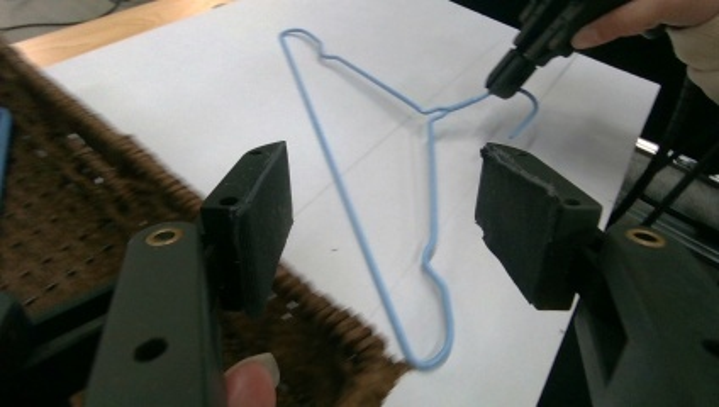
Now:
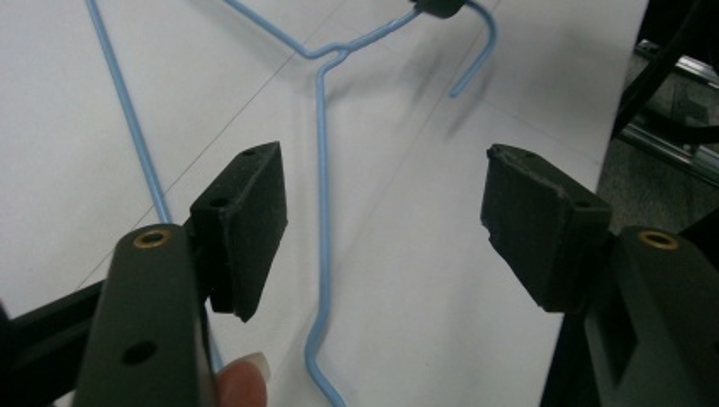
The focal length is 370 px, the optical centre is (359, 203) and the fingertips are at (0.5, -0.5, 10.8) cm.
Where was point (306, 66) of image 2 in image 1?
[419, 120]
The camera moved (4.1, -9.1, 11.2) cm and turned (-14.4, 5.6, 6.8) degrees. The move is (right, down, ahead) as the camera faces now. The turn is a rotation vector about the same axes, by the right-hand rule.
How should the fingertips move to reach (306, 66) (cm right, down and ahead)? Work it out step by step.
Match in image 1: (419, 120)
Lens distortion: small
Without the rotation = (419, 120) rotated by (14.4, -5.6, -6.8) degrees = (369, 11)
Parallax in x = 369 - 306 = 63 px
Pixels from centre = 369 - 359 = 10 px
Depth = (focal length * move right - pixels from centre * move ahead) / parallax = (370 * 4.1 - 10 * 11.2) / 63 = (1517 - 112) / 63 = 1405 / 63 = 22.3 cm
Right of the camera = (x - centre x) * depth / focal length = (306 - 359) * 22.3 / 370 = -3.2 cm
Down from the camera = (y - centre y) * depth / focal length = (66 - 203) * 22.3 / 370 = -8.3 cm
Offset = (right, down, depth) - fingertips = (-3.2, -8.3, 22.3) - (0.5, -0.5, 10.8) = (-3.7, -7.8, 11.5) cm
Between the fingers? no
